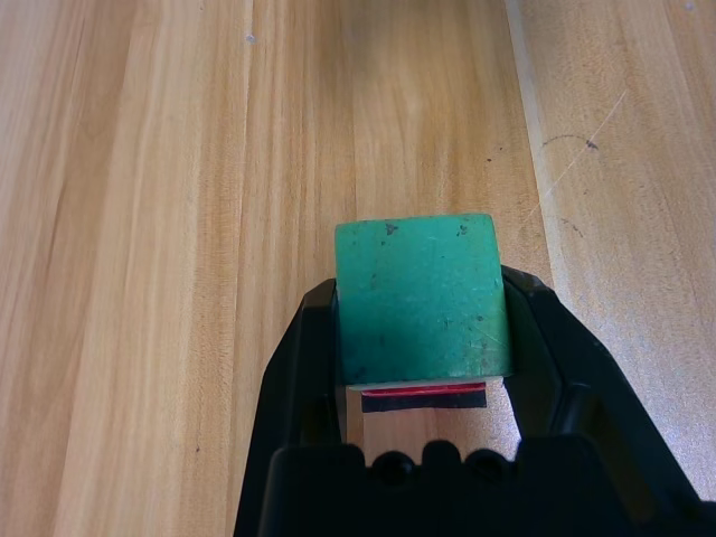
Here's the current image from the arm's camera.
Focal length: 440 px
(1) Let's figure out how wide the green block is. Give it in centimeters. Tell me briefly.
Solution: Around 3.8 cm across.
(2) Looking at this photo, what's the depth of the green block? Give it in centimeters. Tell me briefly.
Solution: That's 10.3 cm.
